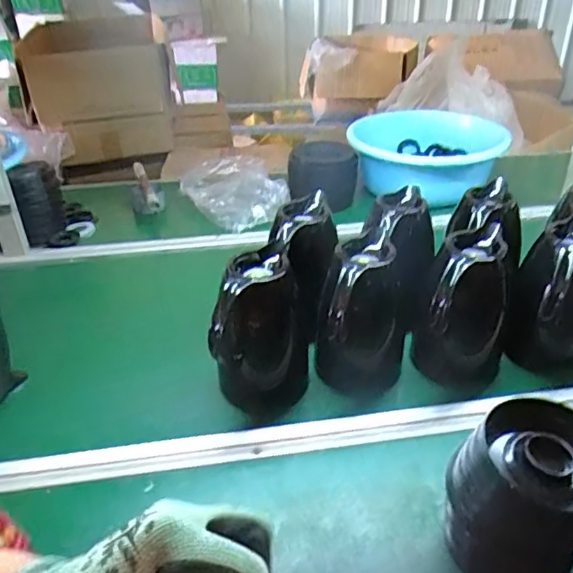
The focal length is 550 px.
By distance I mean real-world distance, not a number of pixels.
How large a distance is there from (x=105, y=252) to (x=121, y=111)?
860 millimetres

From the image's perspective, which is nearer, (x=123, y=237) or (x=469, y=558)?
(x=469, y=558)

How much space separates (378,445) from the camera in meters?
0.70

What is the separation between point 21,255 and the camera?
1.11m

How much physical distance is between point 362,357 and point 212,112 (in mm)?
1453

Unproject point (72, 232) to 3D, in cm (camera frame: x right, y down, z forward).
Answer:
(-44.3, -11.2, 113.8)

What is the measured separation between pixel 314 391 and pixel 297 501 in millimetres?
193

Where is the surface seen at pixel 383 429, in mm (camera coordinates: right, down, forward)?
(126, 187, 714)

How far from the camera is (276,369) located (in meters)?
0.76

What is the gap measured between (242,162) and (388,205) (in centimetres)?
61.0

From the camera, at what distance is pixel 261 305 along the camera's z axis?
2.419 ft

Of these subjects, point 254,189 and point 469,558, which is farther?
point 254,189

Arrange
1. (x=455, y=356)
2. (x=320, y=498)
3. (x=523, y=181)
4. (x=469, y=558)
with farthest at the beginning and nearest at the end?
(x=523, y=181) → (x=455, y=356) → (x=320, y=498) → (x=469, y=558)

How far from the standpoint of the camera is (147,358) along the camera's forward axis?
93.9 cm

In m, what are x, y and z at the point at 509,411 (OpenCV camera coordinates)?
(0.213, 0.119, 0.523)

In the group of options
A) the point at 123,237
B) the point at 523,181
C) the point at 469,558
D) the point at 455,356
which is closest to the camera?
the point at 469,558

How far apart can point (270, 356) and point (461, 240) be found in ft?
0.99

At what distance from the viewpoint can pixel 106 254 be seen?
3.613ft

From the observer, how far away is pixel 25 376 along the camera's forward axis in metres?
0.81

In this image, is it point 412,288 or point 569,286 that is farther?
point 412,288

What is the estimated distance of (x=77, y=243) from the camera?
112.2cm

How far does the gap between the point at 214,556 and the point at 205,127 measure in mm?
1931

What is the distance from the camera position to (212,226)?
1180 millimetres
